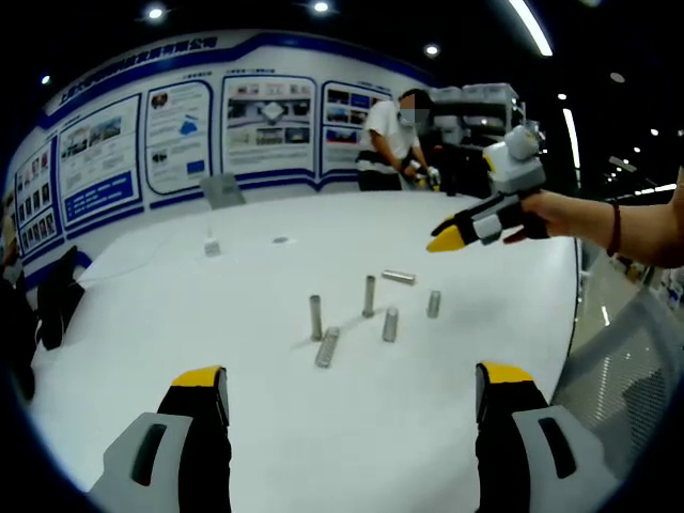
Of the pins near 315,316 and point 418,237, the one in front from the camera's view is the pins near 315,316.
The distance from the camera to point 531,354 is 0.207 metres.
Measured from the camera, the farther of point 451,294 and point 180,131 is point 180,131.
From the look of it, point 252,190 is 2.012 metres from the camera.
From the lens, point 441,295 is about 0.346 metres away.
The camera sees point 238,430 at a depth of 0.140 metres.
Between the pins near 315,316 and point 441,295, the distance is 0.216 metres.
